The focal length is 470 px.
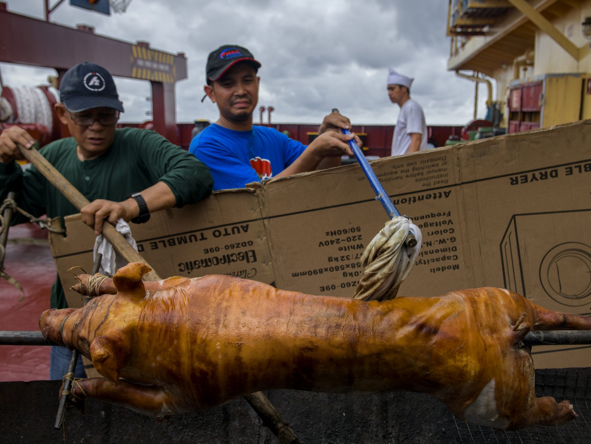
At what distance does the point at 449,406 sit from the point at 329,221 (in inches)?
44.8

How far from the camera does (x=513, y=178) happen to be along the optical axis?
2.25 metres

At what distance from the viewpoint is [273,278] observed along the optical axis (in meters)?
2.40

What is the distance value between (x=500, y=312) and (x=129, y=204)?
151 centimetres

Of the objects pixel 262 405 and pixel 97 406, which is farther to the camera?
pixel 97 406

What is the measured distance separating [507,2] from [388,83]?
23.5 feet

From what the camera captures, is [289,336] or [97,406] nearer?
[289,336]

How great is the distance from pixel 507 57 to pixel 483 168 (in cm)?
1525

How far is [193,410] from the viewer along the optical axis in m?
1.38

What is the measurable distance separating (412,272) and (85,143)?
1.77 metres

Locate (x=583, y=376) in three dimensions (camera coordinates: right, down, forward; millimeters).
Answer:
(1287, 689, 2073)

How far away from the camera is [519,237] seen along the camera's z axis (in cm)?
231

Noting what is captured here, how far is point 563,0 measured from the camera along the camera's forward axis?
815cm

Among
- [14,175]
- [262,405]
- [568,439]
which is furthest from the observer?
[14,175]

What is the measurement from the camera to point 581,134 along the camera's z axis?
220 centimetres

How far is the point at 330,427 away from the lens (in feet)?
6.91

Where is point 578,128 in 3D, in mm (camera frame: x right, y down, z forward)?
(1325, -436, 2197)

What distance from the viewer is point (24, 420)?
2.04 m

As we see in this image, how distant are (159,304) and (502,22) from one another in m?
14.0

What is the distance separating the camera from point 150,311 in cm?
133

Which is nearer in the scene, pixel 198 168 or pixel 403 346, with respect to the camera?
pixel 403 346

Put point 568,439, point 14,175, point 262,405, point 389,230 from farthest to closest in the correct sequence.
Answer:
point 14,175 > point 568,439 > point 262,405 > point 389,230

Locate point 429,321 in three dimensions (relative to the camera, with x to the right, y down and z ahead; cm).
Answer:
(36, 27, 127)
